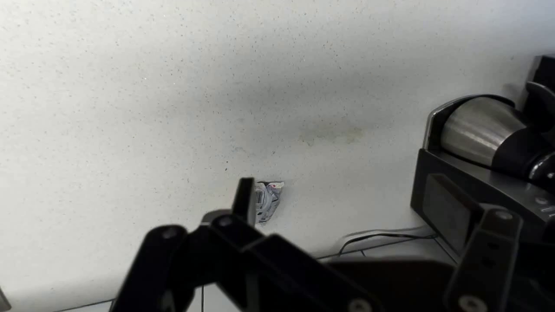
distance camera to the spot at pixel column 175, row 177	62.7cm
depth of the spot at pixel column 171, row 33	51.4cm
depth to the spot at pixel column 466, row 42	63.0cm
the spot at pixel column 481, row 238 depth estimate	9.2cm
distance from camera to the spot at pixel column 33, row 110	52.1cm
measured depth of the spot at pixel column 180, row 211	66.3cm
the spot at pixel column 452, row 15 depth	60.0cm
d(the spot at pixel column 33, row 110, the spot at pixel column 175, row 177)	25.6cm
